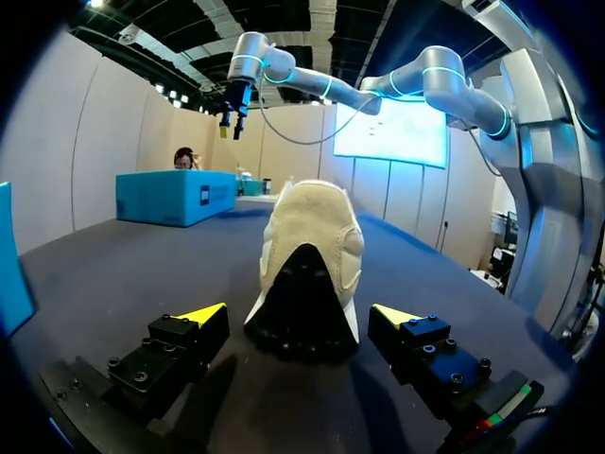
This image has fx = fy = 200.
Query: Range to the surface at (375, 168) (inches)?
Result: About 81.4 in.
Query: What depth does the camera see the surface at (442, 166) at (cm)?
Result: Around 127.0 cm.
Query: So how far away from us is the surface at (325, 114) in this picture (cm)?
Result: The surface at (325, 114) sits about 208.4 cm away.
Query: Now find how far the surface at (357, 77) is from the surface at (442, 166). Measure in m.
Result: I get 3.917 m.
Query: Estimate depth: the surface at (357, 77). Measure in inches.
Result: Looks like 140.9 in.
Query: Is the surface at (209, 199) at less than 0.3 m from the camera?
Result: no
